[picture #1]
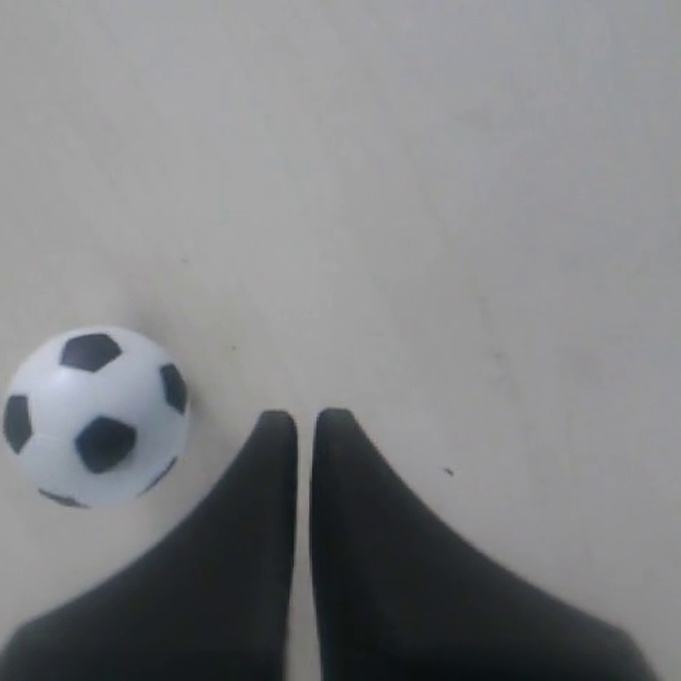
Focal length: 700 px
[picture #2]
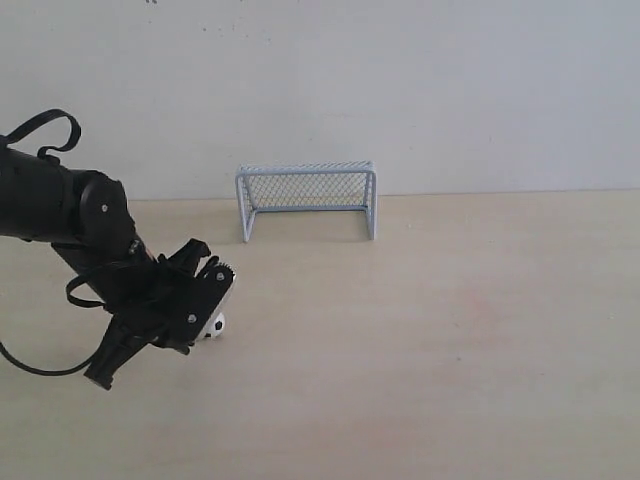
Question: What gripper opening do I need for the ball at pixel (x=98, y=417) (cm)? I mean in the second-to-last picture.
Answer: 3.2 cm

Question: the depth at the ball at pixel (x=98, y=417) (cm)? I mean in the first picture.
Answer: 12.0 cm

